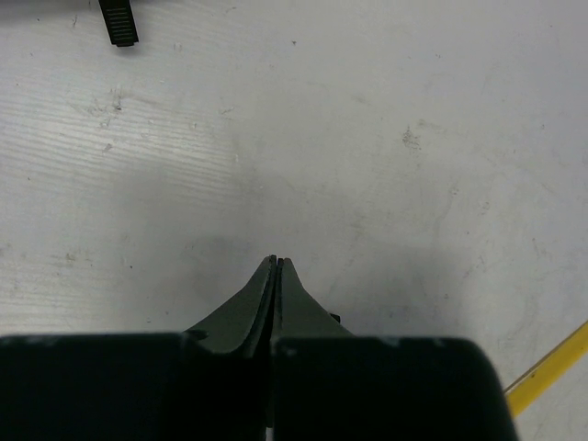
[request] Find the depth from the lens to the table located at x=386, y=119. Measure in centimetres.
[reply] The table located at x=386, y=119 sits about 25.3 cm away.
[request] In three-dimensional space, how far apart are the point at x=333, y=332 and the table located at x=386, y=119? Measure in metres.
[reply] Approximately 0.209 m.
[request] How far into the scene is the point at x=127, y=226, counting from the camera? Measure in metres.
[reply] Estimated at 0.202 m.
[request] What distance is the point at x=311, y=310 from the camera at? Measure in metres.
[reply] Roughly 0.091 m from the viewpoint.
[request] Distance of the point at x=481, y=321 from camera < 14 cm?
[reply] No
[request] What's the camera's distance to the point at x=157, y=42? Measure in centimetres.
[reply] 19.6 cm or so.
